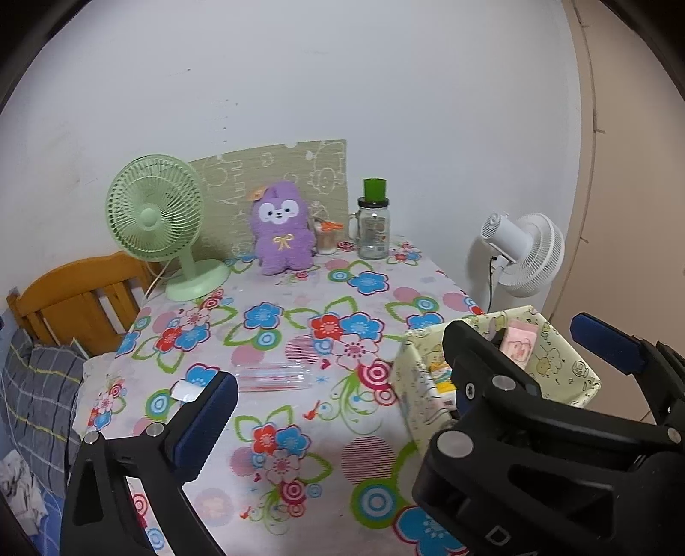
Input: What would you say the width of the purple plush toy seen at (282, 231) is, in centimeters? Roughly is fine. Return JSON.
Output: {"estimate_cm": 13}
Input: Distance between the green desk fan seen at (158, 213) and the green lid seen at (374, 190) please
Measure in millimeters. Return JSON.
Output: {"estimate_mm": 447}
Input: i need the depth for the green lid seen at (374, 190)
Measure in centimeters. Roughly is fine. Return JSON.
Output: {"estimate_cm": 55}
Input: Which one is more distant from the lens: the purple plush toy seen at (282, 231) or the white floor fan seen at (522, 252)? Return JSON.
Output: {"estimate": "white floor fan"}
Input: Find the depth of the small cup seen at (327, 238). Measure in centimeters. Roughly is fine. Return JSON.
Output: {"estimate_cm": 64}
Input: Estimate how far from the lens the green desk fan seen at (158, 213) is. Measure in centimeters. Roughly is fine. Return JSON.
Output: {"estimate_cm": 37}
